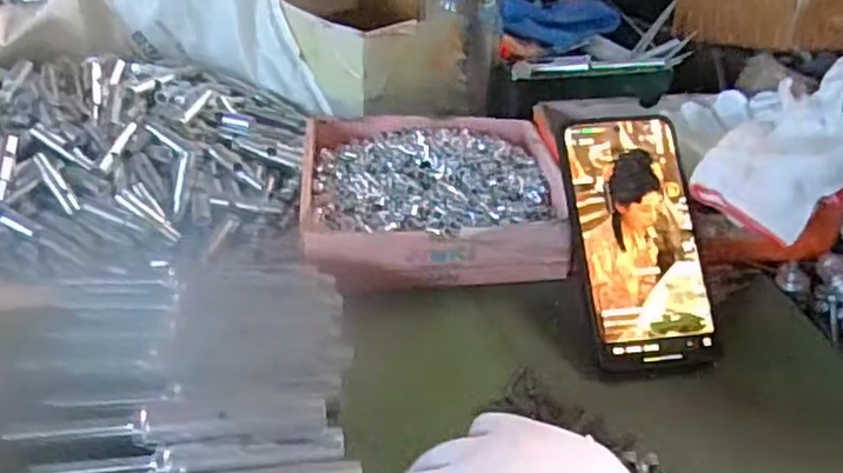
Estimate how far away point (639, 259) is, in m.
0.451
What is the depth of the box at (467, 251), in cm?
51.6
